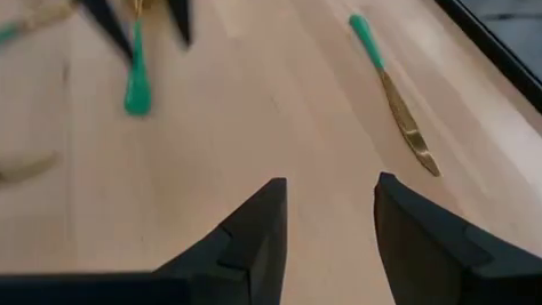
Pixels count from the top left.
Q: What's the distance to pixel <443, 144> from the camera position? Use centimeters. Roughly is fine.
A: 35 centimeters
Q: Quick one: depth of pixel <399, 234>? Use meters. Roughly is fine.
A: 0.08 meters
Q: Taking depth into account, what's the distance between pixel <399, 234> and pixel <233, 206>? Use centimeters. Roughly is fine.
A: 20 centimeters
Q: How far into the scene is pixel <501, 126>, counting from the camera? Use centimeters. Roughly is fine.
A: 38 centimeters
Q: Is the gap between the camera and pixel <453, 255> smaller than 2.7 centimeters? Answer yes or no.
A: no
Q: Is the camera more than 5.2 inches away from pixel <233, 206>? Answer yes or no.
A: yes
